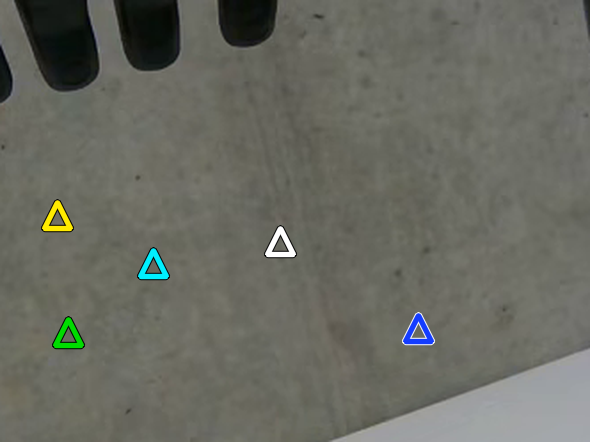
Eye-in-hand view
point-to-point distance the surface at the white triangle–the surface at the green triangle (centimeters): 22
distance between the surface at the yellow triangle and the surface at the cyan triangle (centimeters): 10
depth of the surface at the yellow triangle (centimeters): 65
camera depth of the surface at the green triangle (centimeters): 65
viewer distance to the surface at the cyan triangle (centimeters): 67
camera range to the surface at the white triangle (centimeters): 71
